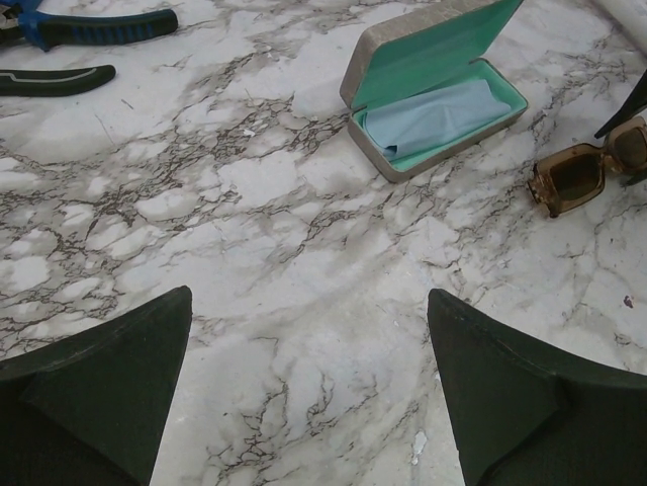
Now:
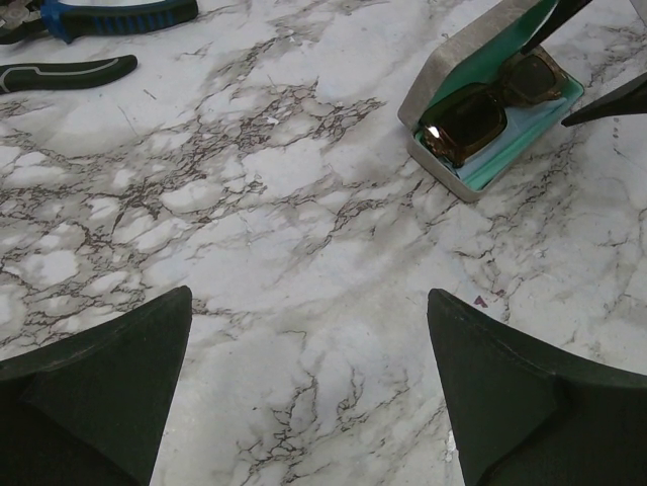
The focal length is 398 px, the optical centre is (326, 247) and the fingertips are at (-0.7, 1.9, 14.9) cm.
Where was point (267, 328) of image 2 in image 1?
[239, 334]
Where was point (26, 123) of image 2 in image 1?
out of view
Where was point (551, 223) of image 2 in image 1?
[514, 236]
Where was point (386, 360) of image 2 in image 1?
[356, 366]
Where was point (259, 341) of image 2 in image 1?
[231, 347]
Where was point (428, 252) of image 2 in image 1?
[397, 262]
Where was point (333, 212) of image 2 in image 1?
[306, 222]
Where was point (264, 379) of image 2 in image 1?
[235, 384]
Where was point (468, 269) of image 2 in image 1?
[436, 279]
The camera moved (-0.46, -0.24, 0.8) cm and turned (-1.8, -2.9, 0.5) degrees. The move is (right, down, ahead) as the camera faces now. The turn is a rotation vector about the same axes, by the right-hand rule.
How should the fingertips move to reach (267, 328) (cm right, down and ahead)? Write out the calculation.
Same point in image 1: (239, 334)
Lens distortion: small
Corrected for the turn = (239, 334) rotated by (1.8, 2.9, -0.5) degrees = (261, 321)
Parallax in y = 321 - 328 = -7 px, too small to triangulate
Depth by eye ≈ 23.9 cm
Right of the camera = (x - centre x) × depth / focal length = (267 - 326) × 23.9 / 398 = -3.5 cm
Down from the camera = (y - centre y) × depth / focal length = (328 - 247) × 23.9 / 398 = 4.9 cm
Offset = (right, down, depth) - fingertips = (-3.5, 4.9, 23.9) - (-0.7, 1.9, 14.9) = (-2.8, 3.0, 9.0) cm
Between the fingers? no
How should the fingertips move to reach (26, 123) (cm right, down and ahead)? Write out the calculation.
Same point in image 1: out of view, so can't triangulate
Depth by eye ≈ 27.0 cm
Right of the camera ≈ -20.7 cm
Down from the camera ≈ -8.6 cm
Offset = (right, down, depth) - fingertips = (-20.7, -8.6, 27.0) - (-0.7, 1.9, 14.9) = (-20.0, -10.5, 12.1) cm
Between the fingers? no
